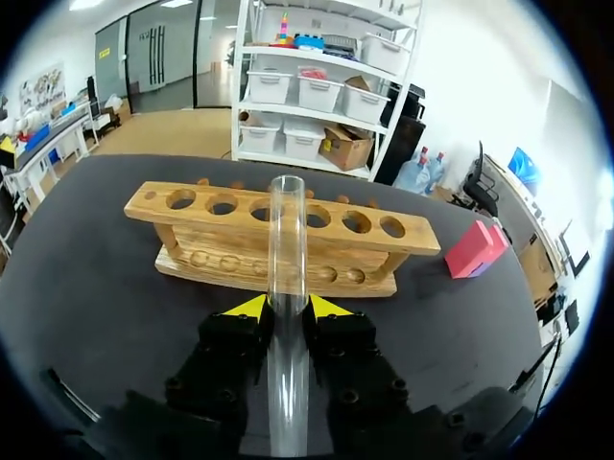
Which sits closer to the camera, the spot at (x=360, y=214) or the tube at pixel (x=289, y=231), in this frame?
I'd say the tube at pixel (x=289, y=231).
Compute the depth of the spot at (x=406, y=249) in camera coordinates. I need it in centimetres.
Depth: 12.8 cm.
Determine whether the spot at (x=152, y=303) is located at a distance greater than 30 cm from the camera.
No
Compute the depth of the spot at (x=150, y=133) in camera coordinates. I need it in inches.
78.4 in or so.
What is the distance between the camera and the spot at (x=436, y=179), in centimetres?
171.4 cm from the camera.
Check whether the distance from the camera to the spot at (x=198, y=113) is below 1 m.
No
